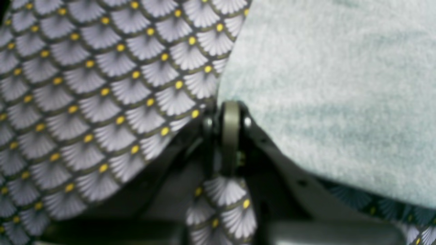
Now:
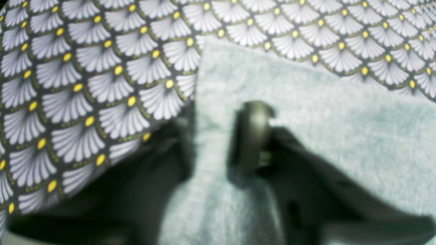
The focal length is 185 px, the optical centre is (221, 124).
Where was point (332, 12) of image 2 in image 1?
out of view
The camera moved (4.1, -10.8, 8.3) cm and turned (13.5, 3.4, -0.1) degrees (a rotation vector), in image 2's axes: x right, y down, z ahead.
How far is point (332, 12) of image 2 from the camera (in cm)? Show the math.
Match in image 1: out of view, so can't triangulate
Depth ≈ 16.2 cm
